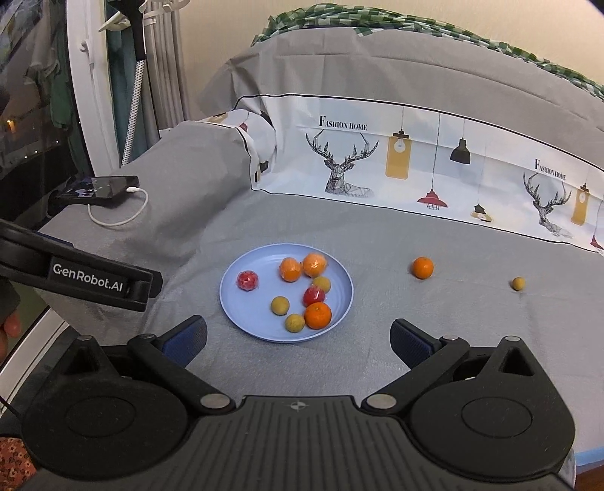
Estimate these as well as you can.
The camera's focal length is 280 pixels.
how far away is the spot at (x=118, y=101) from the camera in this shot About 75.2 cm from the camera.
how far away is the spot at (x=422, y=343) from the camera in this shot About 9.8 cm from the camera.
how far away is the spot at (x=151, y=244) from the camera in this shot About 38.1 cm from the camera.
